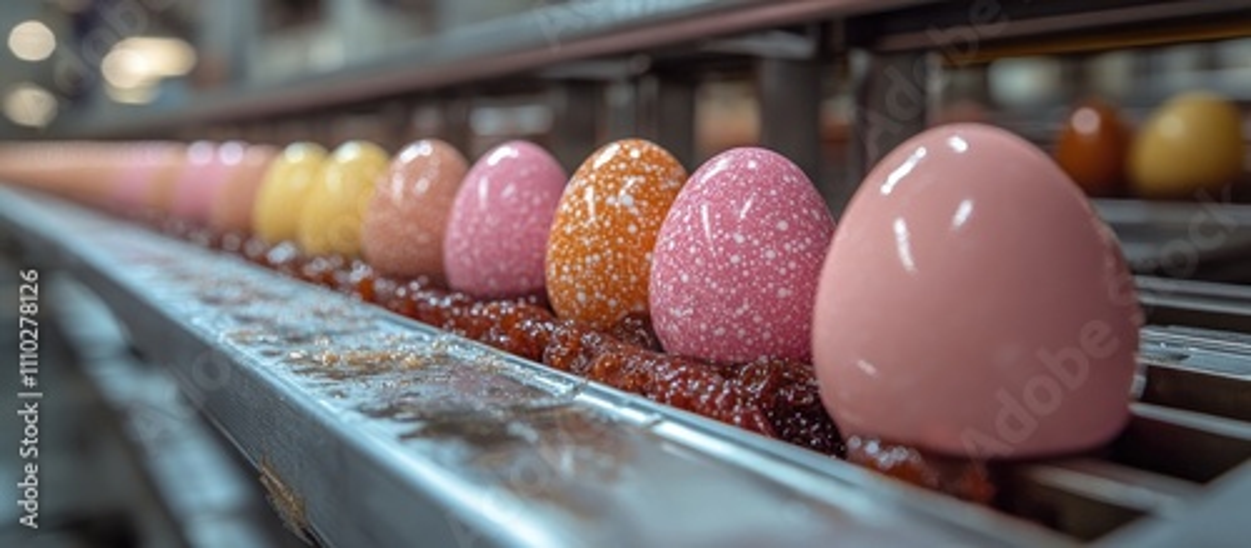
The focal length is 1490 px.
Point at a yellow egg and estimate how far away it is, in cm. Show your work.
Pixel: (341, 201)
Opposite edges: (316, 253), (369, 143)
Size in pixels = √((369 - 316)² + (253 - 143)²) = 122 px
Real size ≈ 5.2 cm
Distance from the camera = focal length × real size / size in pixels = 1490 × 5.2 / 122 = 63.5 cm
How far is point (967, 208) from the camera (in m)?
0.359
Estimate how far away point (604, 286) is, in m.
0.468
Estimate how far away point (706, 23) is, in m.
0.553
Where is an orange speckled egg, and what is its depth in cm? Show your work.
Pixel: (611, 231)
Opposite edges: (579, 319), (644, 141)
Size in pixels = √((644 - 579)² + (319 - 141)²) = 189 px
Real size ≈ 6.0 cm
Distance from the camera = focal length × real size / size in pixels = 1490 × 6.0 / 189 = 47.3 cm
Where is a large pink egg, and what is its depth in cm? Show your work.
Pixel: (974, 304)
Opposite edges: (881, 161), (1069, 451)
Size in pixels = √((1069 - 881)² + (451 - 161)²) = 346 px
Real size ≈ 8.3 cm
Distance from the camera = focal length × real size / size in pixels = 1490 × 8.3 / 346 = 35.7 cm
